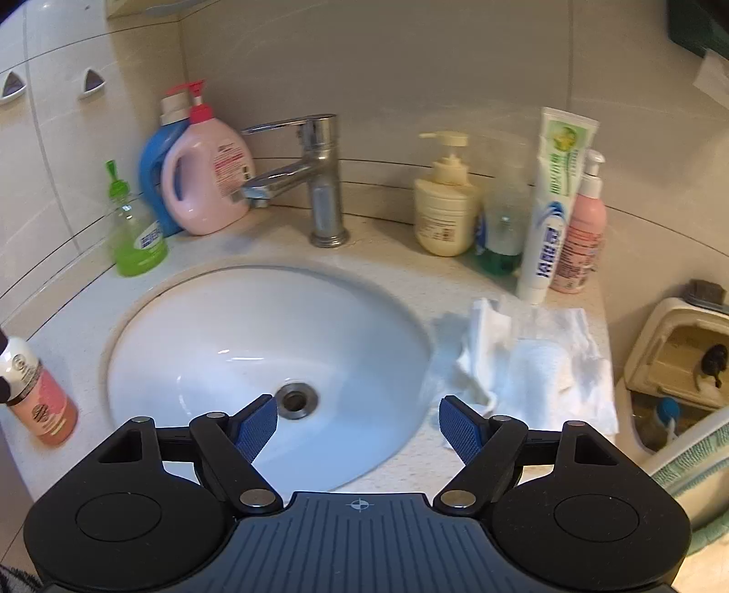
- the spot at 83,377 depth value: 27 centimetres
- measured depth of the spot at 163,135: 41 centimetres
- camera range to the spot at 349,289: 39 centimetres
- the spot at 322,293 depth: 42 centimetres
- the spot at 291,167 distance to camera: 33 centimetres
